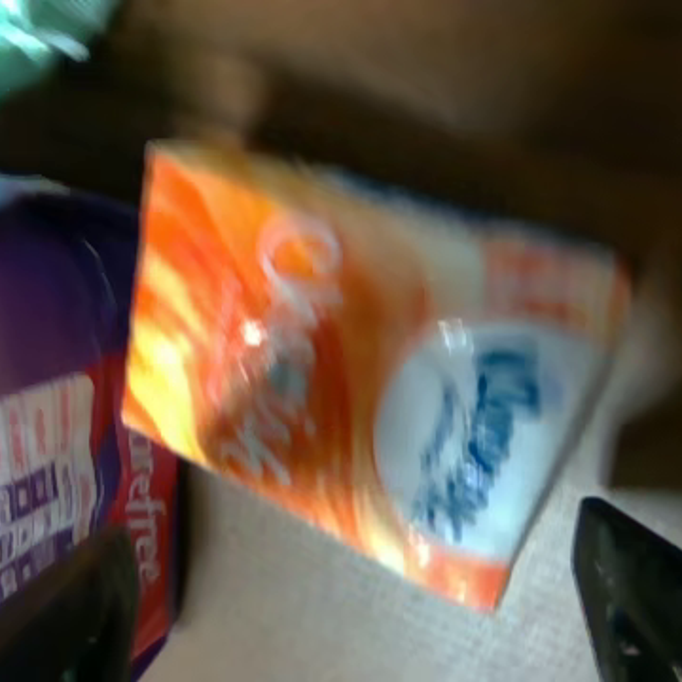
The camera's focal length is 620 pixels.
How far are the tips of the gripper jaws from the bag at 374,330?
Around 38 mm to the bag at 374,330.
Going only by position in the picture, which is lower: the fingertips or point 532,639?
In the picture, point 532,639 appears lower than the fingertips.
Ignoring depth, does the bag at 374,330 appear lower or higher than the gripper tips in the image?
In the image, the bag at 374,330 appears higher than the gripper tips.
